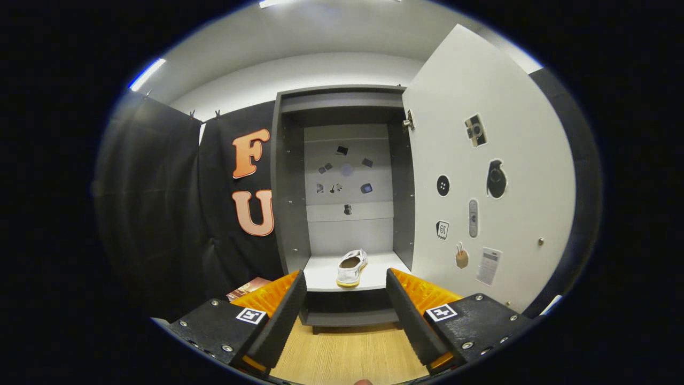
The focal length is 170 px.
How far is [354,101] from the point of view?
1.344 feet

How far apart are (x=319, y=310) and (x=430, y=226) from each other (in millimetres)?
543

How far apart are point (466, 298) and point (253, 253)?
3.958ft

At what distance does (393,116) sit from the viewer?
0.53 meters

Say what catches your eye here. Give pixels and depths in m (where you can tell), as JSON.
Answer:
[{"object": "grey shoe cabinet", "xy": [292, 203], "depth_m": 0.521}, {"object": "black cloth wall", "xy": [160, 214]}, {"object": "single white slip-on shoe", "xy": [351, 267]}]

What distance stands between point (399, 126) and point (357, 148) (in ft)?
0.77

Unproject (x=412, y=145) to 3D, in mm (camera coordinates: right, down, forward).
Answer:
(168, -159, 407)

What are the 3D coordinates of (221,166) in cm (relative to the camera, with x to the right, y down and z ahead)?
(-85.8, -26.3, 95.5)

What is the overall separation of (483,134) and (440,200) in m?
0.17

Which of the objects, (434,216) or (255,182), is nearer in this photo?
(434,216)

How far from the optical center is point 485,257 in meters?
0.17

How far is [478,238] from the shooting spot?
189 mm

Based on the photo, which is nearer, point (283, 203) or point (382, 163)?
point (283, 203)

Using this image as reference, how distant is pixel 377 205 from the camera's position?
2.297 feet

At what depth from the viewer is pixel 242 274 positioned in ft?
3.28

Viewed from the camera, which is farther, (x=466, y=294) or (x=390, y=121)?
(x=390, y=121)

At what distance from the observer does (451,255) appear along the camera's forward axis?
0.26 metres

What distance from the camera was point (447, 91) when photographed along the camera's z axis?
0.20 meters
